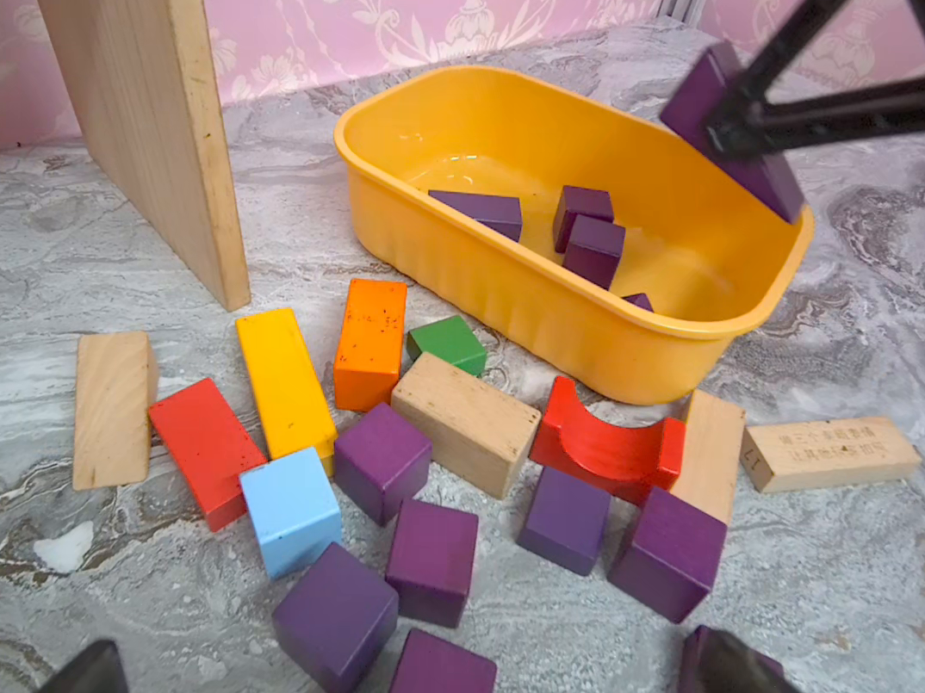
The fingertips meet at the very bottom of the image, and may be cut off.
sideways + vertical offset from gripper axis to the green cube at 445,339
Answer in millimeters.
right by 16, then down by 48
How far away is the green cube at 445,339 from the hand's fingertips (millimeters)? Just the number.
205
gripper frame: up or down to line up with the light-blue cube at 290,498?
down
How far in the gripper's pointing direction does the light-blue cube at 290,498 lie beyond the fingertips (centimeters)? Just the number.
10.3
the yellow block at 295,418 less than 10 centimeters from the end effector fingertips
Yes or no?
No
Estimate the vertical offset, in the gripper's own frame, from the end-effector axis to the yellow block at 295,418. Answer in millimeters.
down by 60
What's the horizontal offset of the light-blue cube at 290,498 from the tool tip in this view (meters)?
left by 0.045
